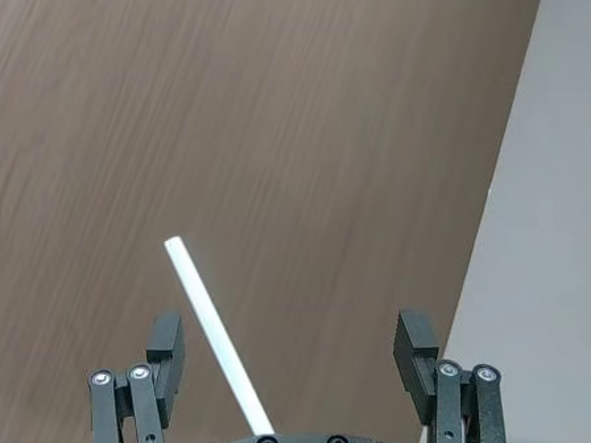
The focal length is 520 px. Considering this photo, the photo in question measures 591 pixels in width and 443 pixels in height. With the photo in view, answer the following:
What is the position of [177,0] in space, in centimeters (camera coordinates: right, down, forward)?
(-9.0, -16.8, 38.8)

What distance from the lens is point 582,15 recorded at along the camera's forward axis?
623mm

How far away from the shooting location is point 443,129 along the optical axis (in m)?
0.653

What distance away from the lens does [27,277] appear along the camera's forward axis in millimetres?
335

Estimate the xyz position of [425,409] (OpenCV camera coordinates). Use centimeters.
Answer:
(3.9, 5.7, 16.0)

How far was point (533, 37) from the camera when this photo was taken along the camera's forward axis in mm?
664

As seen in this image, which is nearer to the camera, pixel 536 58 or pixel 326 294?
pixel 326 294

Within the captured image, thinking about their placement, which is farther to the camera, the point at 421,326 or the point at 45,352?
the point at 45,352

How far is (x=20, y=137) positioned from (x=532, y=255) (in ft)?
1.801

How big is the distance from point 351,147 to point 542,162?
9.92 inches

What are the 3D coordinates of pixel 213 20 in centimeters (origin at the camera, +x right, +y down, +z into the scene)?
(-6.6, -16.2, 41.3)

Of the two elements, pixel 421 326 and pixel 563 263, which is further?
pixel 563 263

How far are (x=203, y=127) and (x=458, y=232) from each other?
41.9 cm

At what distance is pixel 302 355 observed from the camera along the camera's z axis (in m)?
0.537

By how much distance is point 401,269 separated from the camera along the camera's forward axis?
2.100 feet

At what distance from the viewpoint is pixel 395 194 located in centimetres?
61.0

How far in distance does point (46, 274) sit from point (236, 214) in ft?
0.547

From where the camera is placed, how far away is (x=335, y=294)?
563 millimetres

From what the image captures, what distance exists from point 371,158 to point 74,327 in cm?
34.8

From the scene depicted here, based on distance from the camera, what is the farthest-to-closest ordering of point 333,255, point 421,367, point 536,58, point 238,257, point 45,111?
point 536,58 → point 333,255 → point 238,257 → point 45,111 → point 421,367

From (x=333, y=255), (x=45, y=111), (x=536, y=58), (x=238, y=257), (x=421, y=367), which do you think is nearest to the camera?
(x=421, y=367)

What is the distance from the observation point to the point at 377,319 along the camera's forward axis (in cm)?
62.3

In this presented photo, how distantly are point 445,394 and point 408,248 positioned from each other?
495 mm
